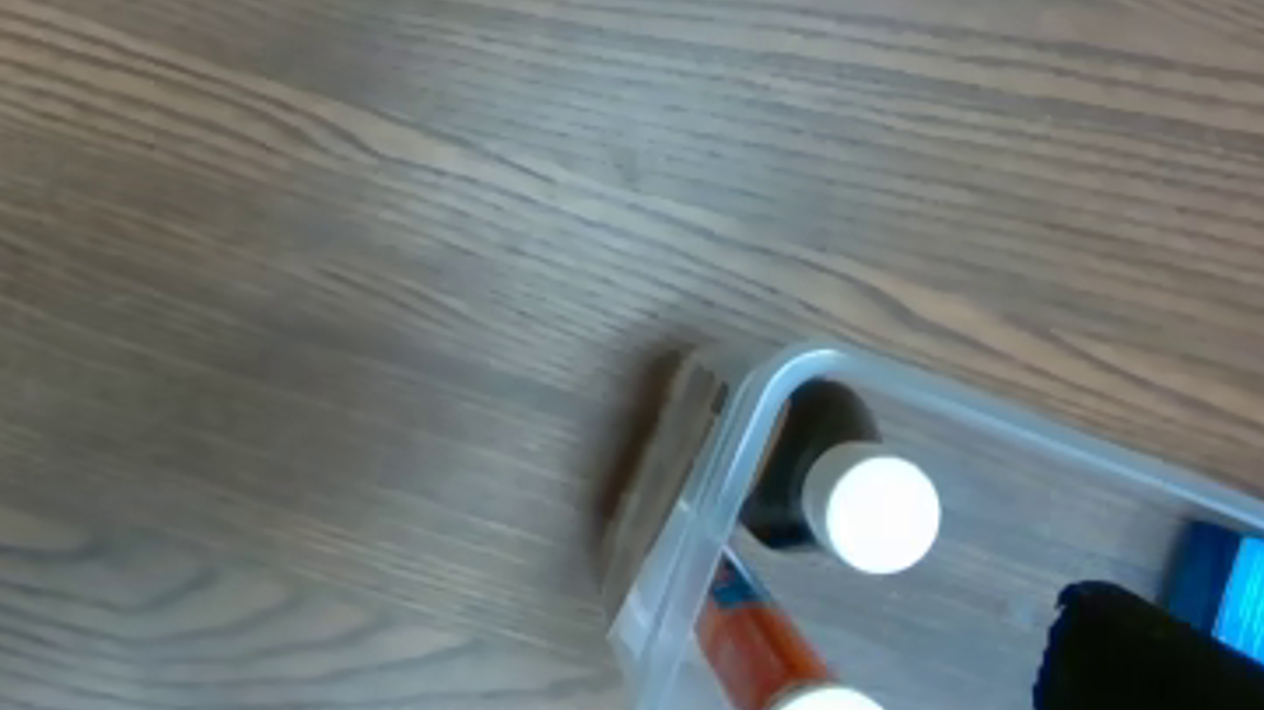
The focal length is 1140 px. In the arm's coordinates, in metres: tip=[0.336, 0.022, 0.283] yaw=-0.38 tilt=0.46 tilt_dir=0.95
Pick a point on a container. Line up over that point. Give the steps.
Container: pixel (1069, 512)
Going straight down, the gripper lands at: (392, 315)
Gap right in the picture ≈ 0.243 m
Gap up in the picture ≈ -0.073 m
Picture right, in the arm's axes = (cos(yaw), sin(yaw)) = (cos(-0.38), sin(-0.38)) = (0.929, -0.371)
Picture up, in the arm's axes = (-sin(yaw), cos(yaw)) = (0.371, 0.929)
Move = gap right * picture right + gap up * picture up = 0.243 * (0.929, -0.371) + (-0.073) * (0.371, 0.929) = (0.199, -0.158) m
New position = tip + move = (0.336, 0.022) + (0.199, -0.158) = (0.535, -0.136) m
Length of the move = sqrt(0.199^2 + (-0.158)^2) = 0.254 m
Lined up already (within 0.02 m)? 0.254 >= 0.02, so no
